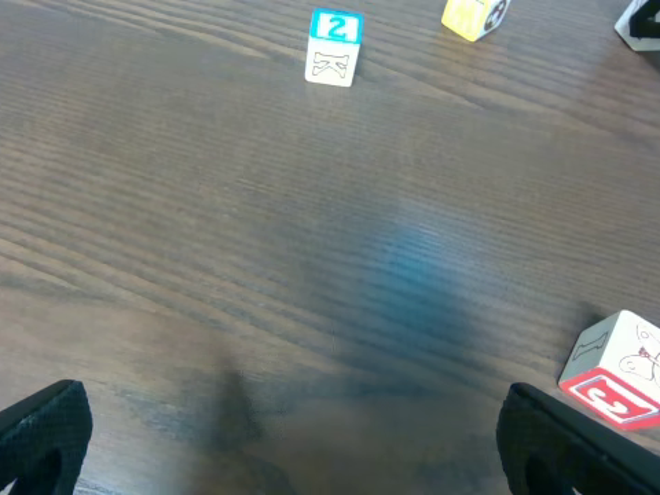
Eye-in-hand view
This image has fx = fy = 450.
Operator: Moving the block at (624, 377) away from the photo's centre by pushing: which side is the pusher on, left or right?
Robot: left
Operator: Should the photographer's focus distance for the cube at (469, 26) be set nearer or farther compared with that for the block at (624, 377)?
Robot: farther
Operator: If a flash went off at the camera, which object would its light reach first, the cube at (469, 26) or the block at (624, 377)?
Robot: the block
